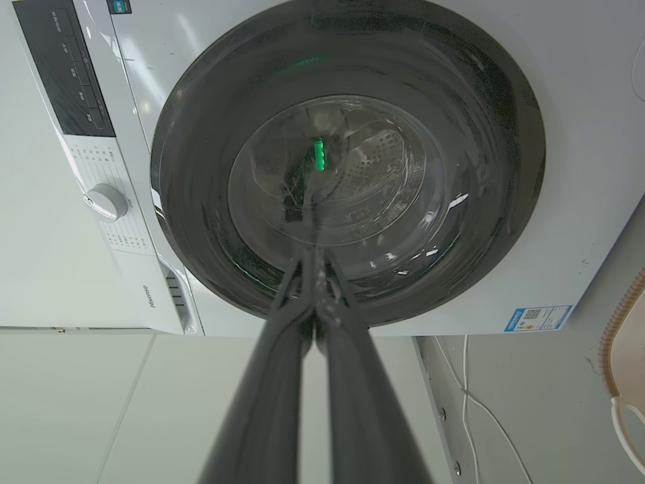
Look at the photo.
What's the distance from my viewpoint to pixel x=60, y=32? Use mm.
around 372 millimetres
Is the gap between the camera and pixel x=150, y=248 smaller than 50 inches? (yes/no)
yes
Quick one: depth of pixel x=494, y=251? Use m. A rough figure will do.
around 0.49 metres
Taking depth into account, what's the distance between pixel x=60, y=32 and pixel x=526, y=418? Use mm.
around 1158 millimetres
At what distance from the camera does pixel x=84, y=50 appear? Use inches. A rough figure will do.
around 15 inches
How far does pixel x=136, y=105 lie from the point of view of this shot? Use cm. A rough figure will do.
around 37 centimetres
